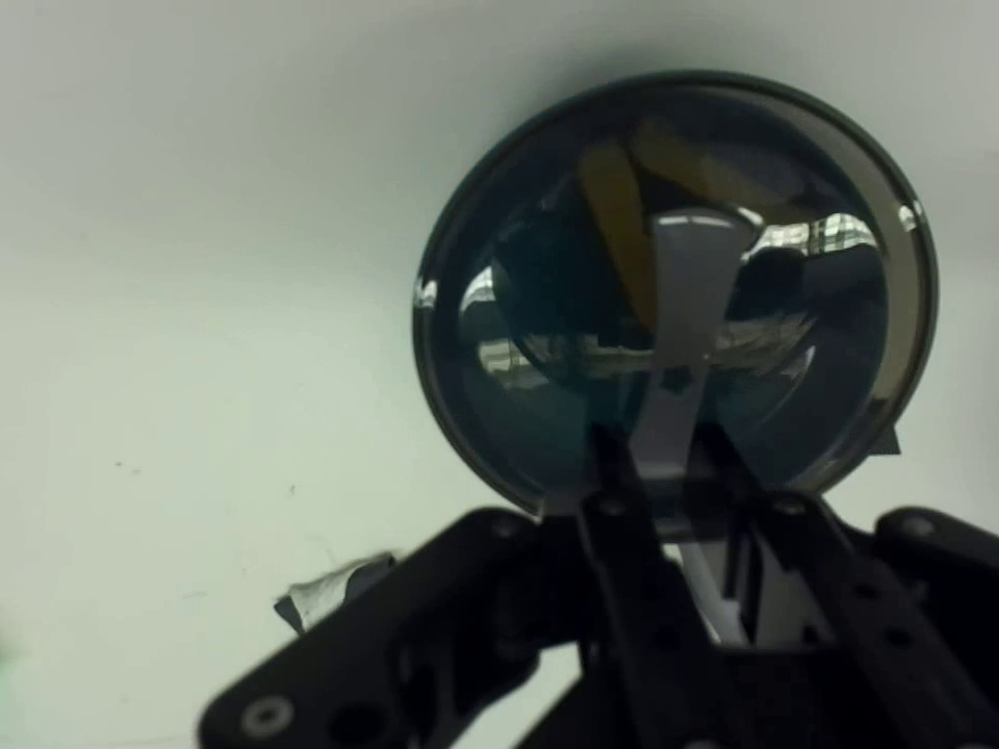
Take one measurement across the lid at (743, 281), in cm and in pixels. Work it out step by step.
Real size: about 12.5 cm
Endpoints: (415, 306), (933, 268)
Size in the image = sqrt((933 - 415)^2 + (306 - 268)^2) = 519 px
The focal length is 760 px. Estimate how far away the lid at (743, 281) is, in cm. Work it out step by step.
Distance from the camera = focal length * real size / size in the image = 760 * 12.5 / 519 = 18.3 cm
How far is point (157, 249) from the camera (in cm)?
22.3
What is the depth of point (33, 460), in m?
0.26
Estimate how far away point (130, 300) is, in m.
0.23
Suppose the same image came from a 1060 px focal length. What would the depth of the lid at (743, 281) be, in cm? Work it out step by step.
Distance from the camera = focal length * real size / size in the image = 1060 * 12.5 / 519 = 25.5 cm
